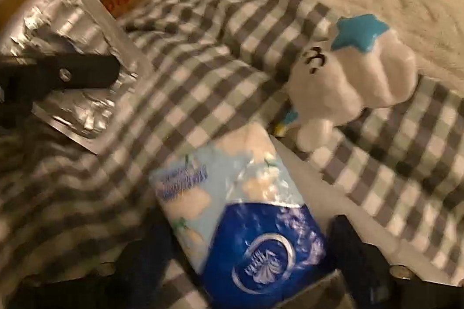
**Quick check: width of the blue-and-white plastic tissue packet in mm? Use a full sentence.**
Width-wise, the blue-and-white plastic tissue packet comes in at 51 millimetres.

